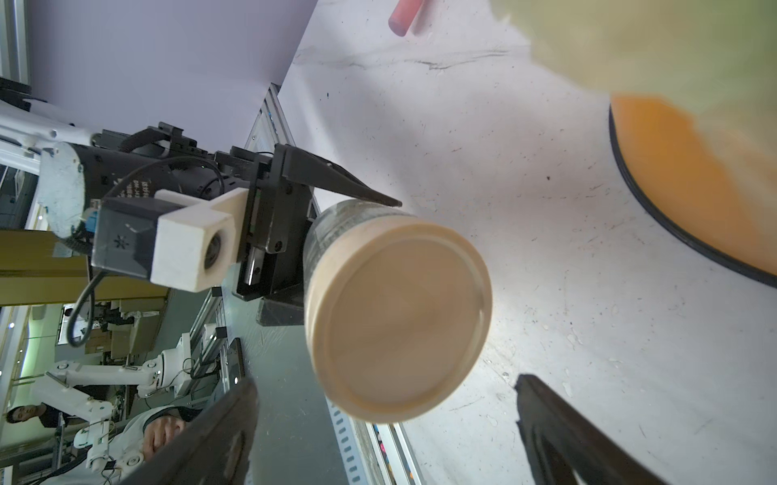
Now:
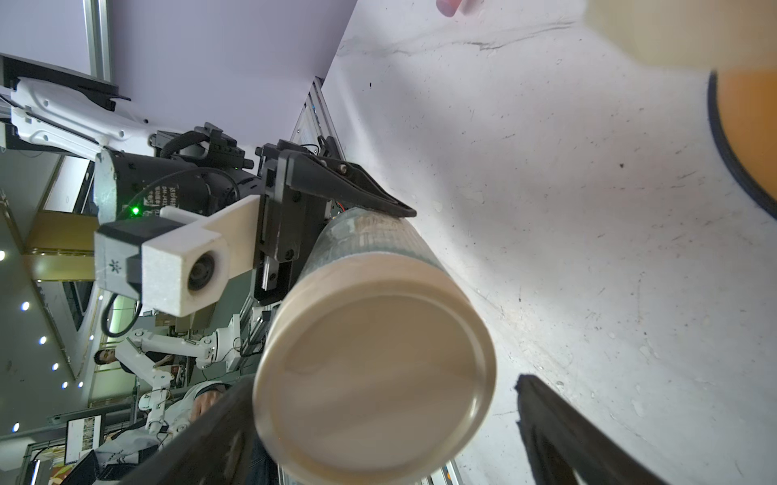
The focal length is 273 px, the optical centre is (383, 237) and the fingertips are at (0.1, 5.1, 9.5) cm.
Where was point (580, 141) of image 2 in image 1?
[515, 156]
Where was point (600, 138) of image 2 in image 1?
[531, 154]
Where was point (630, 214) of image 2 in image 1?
[556, 219]
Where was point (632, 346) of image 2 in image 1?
[561, 335]
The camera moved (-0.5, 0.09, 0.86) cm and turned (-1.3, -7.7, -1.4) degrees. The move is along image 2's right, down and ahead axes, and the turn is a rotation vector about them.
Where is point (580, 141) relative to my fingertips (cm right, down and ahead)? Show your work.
In image 1: (515, 156)
Lens distortion: small
With the camera's turn undone = (515, 156) rotated by (1.3, 7.7, 1.4) degrees = (567, 146)
Disparity in x = 567 − 580 = -13 px
Pixels from centre = 567 − 383 = 184 px
Depth = (focal length × move right − pixels from centre × move ahead) / disparity = (273 × (-0.5) − 184 × 0.86) / (-13) = (-136.5 − 158.24) / (-13) = -294.74 / (-13) = 22.7 cm
Right of the camera ≈ 16.4 cm
Down from the camera ≈ -7.4 cm
From the fingertips = (right, down, depth) − fingertips = (16.4, -7.4, 22.7) − (0.1, 5.1, 9.5) = (16.3, -12.5, 13.2) cm
Between the fingers? no
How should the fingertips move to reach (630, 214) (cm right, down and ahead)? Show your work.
In image 1: (556, 219)
Lens distortion: small
With the camera's turn undone = (556, 219) rotated by (1.3, 7.7, 1.4) degrees = (613, 216)
Disparity in x = 613 − 630 = -17 px
Pixels from centre = 613 − 383 = 230 px
Depth = (focal length × move right − pixels from centre × move ahead) / disparity = (273 × (-0.5) − 230 × 0.86) / (-17) = (-136.5 − 197.8) / (-17) = -334.3 / (-17) = 19.7 cm
Right of the camera = (x − centre x) × depth / focal length = (630 − 383) × 19.7 / 273 = 17.8 cm
Down from the camera = (y − centre y) × depth / focal length = (214 − 237) × 19.7 / 273 = -1.7 cm
From the fingertips = (right, down, depth) − fingertips = (17.8, -1.7, 19.7) − (0.1, 5.1, 9.5) = (17.7, -6.8, 10.2) cm
Between the fingers? no
